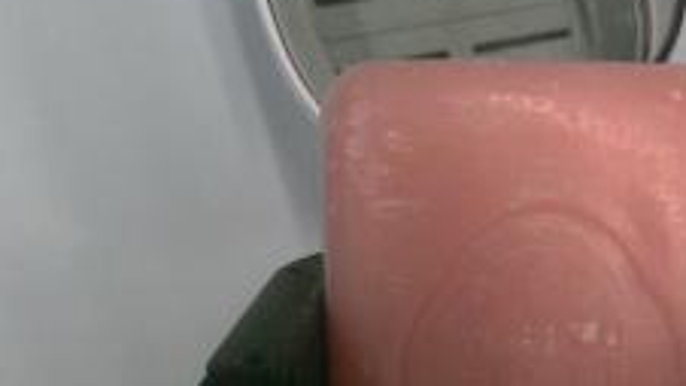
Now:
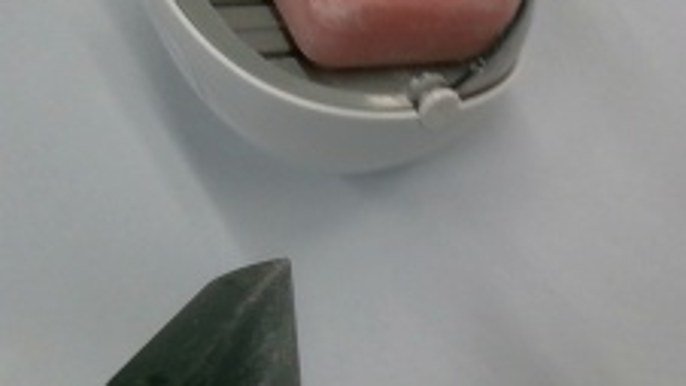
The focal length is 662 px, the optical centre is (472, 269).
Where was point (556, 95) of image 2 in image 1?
hidden
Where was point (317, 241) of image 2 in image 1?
hidden
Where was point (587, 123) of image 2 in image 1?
out of view
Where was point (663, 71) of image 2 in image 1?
out of view
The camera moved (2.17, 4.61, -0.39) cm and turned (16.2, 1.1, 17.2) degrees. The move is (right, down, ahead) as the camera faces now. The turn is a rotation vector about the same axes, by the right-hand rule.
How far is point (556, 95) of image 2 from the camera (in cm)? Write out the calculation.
In image 1: hidden, so can't triangulate
Depth ≈ 19.2 cm
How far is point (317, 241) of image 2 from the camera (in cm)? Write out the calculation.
In image 1: hidden, so can't triangulate
Depth ≈ 17.7 cm
